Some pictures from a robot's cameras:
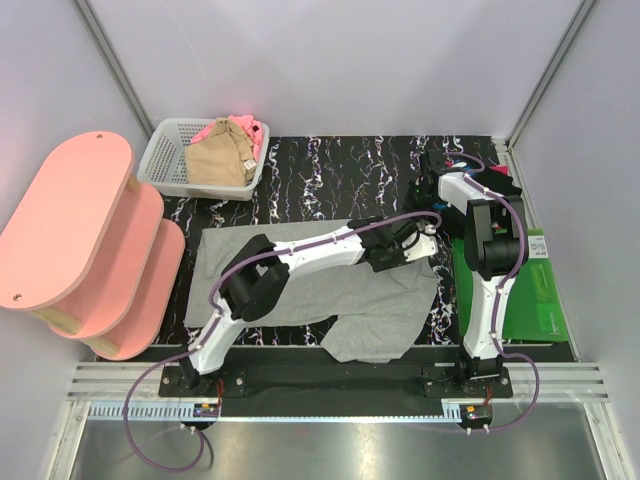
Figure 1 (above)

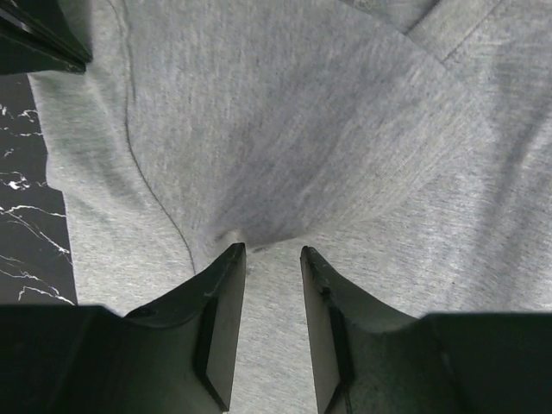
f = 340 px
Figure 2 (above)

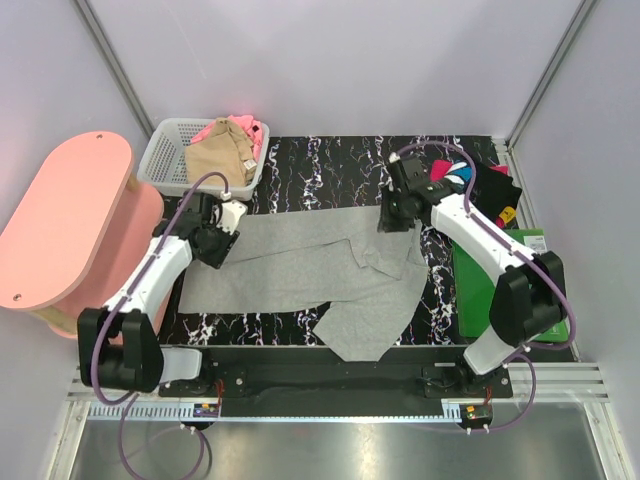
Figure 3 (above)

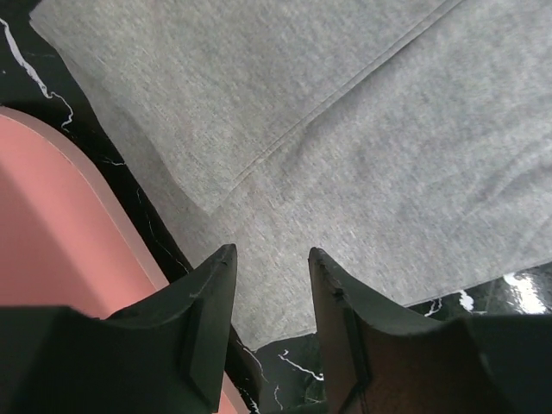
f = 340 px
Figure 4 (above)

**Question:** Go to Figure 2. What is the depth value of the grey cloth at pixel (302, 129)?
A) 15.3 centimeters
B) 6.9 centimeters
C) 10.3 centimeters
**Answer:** A

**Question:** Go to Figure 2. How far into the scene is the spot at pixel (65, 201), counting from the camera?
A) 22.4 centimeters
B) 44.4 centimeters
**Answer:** A

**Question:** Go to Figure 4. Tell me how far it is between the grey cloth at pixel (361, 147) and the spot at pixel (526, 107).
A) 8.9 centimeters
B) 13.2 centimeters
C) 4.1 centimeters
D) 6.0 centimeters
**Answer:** A

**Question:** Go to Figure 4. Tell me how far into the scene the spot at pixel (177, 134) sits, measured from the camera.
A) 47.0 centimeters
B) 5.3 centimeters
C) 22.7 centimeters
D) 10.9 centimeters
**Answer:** C

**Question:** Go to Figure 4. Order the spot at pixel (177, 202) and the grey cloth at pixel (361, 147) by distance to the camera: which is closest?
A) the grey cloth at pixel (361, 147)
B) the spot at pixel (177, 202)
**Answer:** A

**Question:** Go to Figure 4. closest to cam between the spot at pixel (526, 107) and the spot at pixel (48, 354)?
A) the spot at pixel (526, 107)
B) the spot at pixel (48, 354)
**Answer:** B

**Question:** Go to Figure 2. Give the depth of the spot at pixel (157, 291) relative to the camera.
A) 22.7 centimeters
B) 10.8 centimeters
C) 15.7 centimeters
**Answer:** A

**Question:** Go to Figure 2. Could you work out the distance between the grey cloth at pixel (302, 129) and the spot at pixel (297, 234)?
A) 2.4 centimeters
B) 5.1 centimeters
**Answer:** B

